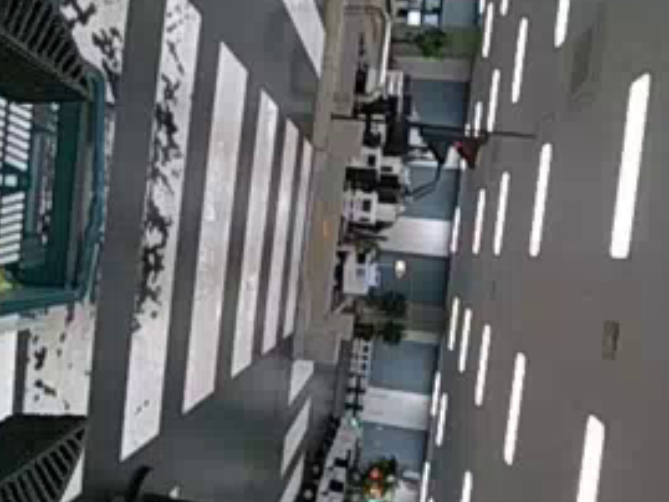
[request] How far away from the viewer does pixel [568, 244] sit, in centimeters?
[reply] 513.9
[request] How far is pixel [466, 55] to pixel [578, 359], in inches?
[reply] 438.1
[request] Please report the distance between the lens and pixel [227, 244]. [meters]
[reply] 3.676
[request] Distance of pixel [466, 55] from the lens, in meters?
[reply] 13.869
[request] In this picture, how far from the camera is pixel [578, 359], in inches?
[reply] 175.4
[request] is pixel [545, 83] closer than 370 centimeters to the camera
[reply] No
